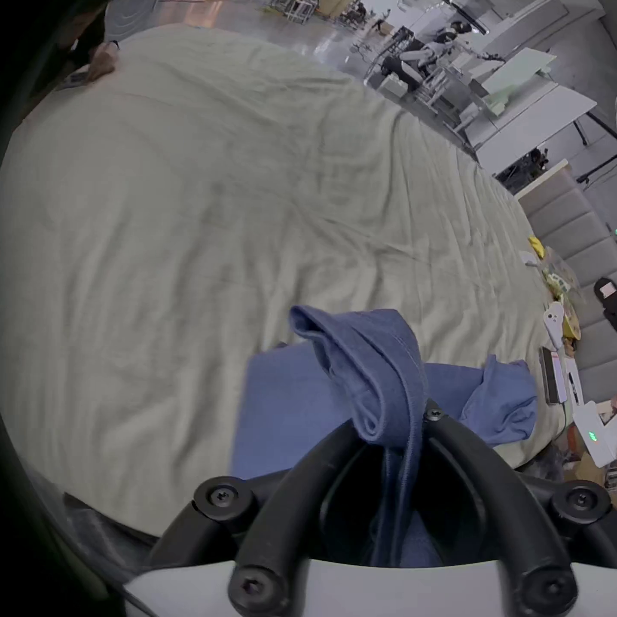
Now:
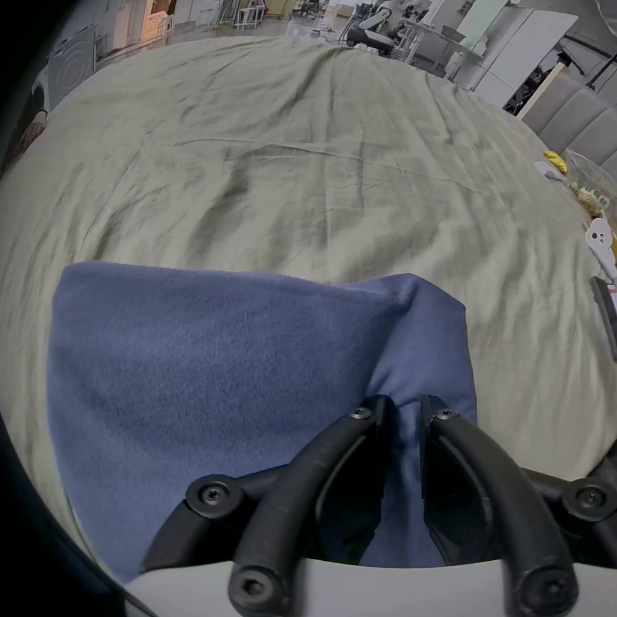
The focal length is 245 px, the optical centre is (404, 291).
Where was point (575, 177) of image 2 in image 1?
[547, 265]
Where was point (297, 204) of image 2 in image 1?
[407, 296]
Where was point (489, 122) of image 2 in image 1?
[494, 212]
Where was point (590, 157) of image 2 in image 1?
[561, 252]
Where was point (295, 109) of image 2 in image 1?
[391, 206]
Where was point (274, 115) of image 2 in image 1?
[380, 210]
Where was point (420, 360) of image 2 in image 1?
[460, 382]
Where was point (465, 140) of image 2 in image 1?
[479, 239]
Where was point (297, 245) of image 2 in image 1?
[411, 321]
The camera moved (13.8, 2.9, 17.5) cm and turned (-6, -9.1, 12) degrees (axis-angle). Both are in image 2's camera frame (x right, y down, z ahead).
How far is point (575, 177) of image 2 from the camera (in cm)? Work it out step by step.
In image 1: (547, 265)
Lens distortion: too large to triangulate
Estimated depth: about 55.6 cm
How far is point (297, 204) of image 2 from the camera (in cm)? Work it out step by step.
In image 1: (407, 296)
Lens distortion: too large to triangulate
Estimated depth: about 16.8 cm
